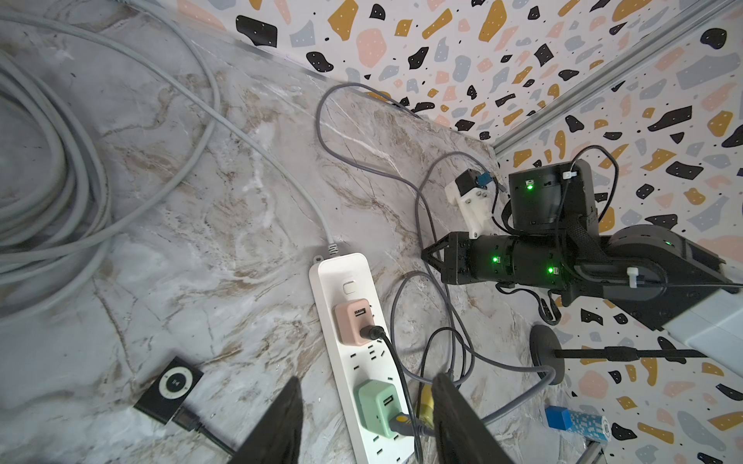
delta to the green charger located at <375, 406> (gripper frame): right by 1 cm, down by 16 cm and forward by 10 cm
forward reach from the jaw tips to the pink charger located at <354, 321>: 13 cm
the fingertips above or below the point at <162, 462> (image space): above
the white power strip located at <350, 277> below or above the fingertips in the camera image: above
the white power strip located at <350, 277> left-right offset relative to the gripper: left by 2 cm
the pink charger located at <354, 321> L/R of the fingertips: left
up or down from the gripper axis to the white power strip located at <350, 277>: down
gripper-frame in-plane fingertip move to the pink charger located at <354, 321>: left by 1 cm and down by 9 cm
